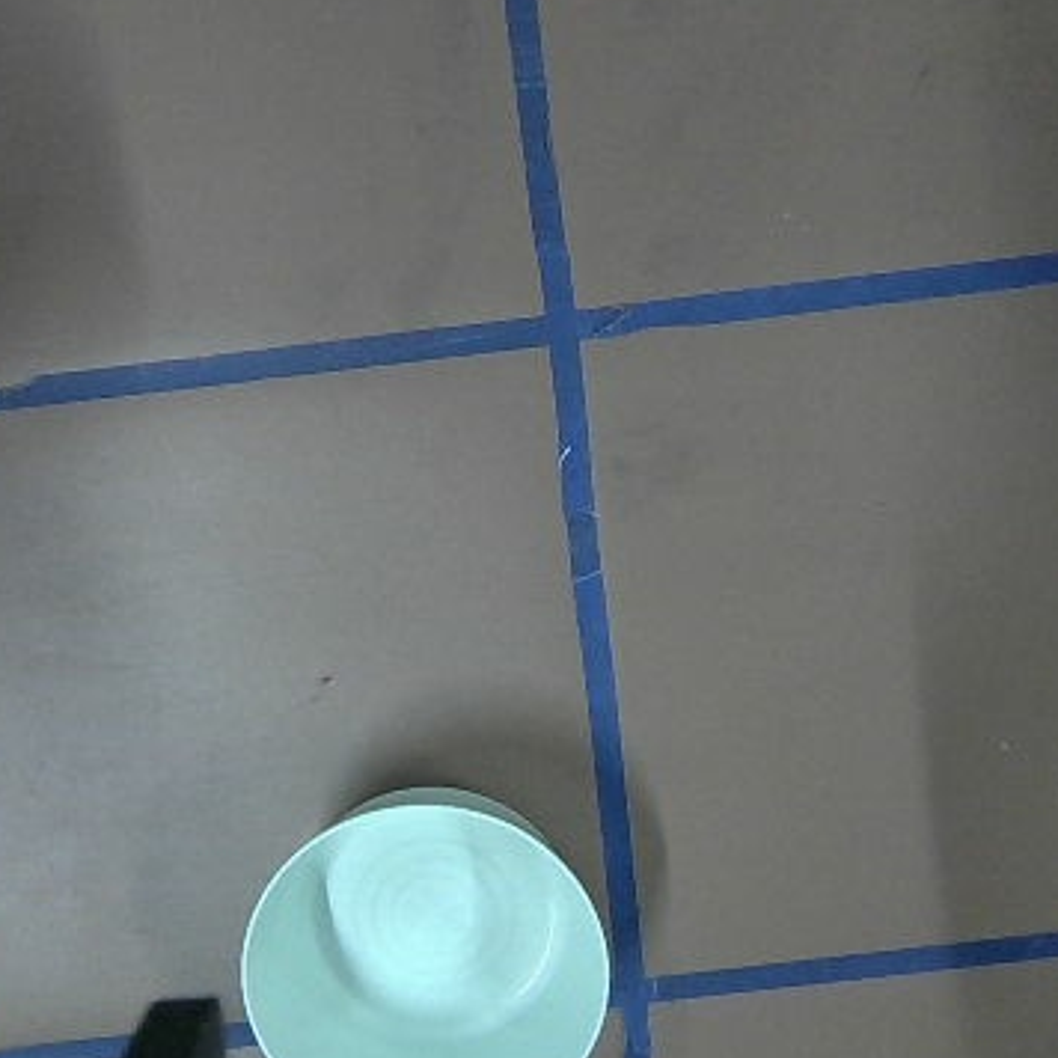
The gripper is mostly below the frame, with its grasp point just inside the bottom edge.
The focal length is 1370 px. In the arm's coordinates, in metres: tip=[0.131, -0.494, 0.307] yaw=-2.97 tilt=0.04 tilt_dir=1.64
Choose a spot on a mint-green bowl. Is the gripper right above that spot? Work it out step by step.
Mint-green bowl: at (426, 952)
Going straight down, the gripper lands at: (578, 573)
Gap right in the image ≈ -0.056 m
Gap up in the image ≈ -0.140 m
Image right, in the arm's axes = (cos(yaw), sin(yaw)) = (cos(-2.97), sin(-2.97)) = (-0.985, -0.171)
Image up, in the arm's axes = (-sin(yaw), cos(yaw)) = (0.171, -0.985)
Move = gap right * image right + gap up * image up = -0.056 * (-0.985, -0.171) + (-0.140) * (0.171, -0.985) = (0.031, 0.147) m
Target = tip + move = (0.131, -0.494) + (0.031, 0.147) = (0.162, -0.347) m
Distance to move = sqrt(0.031^2 + 0.147^2) = 0.150 m
Lined up (within 0.02 m)? 0.150 >= 0.02, so no
